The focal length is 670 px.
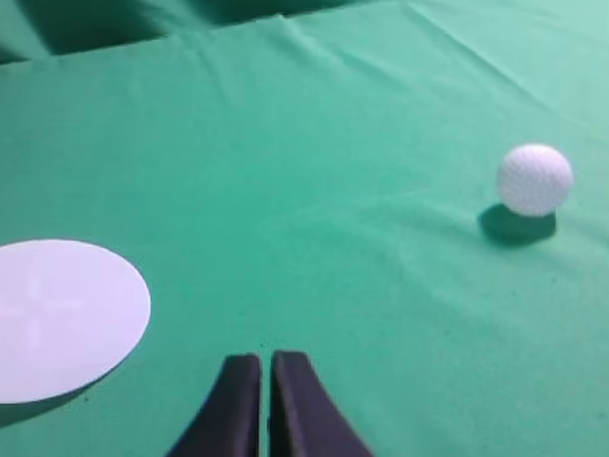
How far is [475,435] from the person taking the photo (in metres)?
0.280

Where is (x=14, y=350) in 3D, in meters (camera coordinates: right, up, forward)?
(-0.141, -0.060, 0.321)

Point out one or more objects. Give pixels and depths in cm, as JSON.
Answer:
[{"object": "plate", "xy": [29, 320], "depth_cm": 33.7}]

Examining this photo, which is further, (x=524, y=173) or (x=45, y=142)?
(x=45, y=142)

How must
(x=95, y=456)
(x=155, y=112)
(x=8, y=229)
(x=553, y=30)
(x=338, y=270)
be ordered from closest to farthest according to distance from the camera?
(x=95, y=456) < (x=338, y=270) < (x=8, y=229) < (x=155, y=112) < (x=553, y=30)

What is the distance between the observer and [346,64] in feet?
1.978

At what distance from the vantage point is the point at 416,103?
1.739 feet

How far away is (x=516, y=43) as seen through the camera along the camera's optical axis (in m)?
0.613

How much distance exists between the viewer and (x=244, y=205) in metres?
0.427

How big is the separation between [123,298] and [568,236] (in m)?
0.244

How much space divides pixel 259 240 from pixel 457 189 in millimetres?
129

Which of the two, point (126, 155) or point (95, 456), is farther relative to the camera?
point (126, 155)

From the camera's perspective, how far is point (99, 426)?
29.0 cm

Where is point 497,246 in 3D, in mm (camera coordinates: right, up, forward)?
(105, -10, 377)

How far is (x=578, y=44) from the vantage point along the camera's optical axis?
1.968 feet

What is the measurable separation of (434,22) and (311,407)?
0.633m

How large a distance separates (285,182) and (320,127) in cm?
8.1

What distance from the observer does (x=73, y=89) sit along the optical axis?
602 mm
